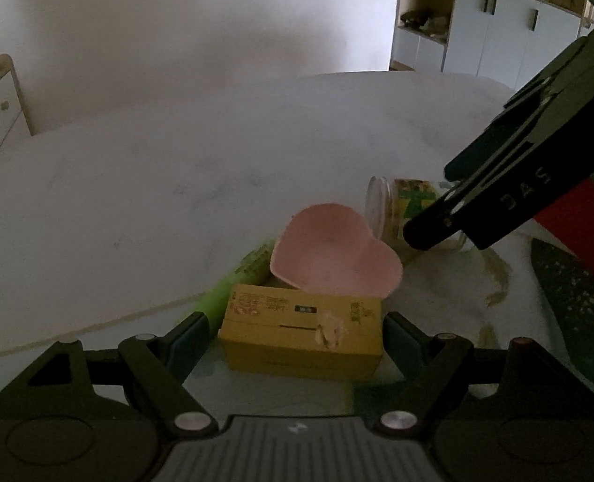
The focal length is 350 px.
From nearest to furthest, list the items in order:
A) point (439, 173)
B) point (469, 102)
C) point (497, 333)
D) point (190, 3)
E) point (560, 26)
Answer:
point (497, 333) < point (439, 173) < point (469, 102) < point (190, 3) < point (560, 26)

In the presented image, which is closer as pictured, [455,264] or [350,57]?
[455,264]

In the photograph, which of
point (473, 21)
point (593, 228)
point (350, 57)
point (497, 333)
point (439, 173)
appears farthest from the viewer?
point (473, 21)

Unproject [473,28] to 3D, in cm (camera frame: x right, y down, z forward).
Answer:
(120.2, -143.9, 185.2)

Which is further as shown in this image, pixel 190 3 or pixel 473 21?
pixel 473 21

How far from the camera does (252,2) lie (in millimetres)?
869

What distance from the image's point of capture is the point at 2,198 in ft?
0.827

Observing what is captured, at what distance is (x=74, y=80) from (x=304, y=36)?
2.411 ft

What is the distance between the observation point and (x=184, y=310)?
0.186m

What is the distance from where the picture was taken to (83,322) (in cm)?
17.4

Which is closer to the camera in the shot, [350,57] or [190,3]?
[190,3]

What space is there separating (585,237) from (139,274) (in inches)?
12.95

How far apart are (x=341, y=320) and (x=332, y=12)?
3.794 ft

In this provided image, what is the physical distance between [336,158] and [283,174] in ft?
0.173

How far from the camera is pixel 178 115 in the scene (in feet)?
1.158

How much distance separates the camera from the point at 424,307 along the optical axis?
0.635 ft

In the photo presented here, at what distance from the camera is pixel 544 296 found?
7.78 inches

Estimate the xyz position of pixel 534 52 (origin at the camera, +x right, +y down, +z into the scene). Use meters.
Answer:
(1.421, -1.118, 1.516)

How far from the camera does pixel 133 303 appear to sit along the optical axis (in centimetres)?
18.7

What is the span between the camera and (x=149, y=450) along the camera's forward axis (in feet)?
0.164

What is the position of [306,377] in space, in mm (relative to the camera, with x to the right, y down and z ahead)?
(4, 65, 159)

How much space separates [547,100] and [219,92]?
371 mm

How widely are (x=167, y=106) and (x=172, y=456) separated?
0.396 m
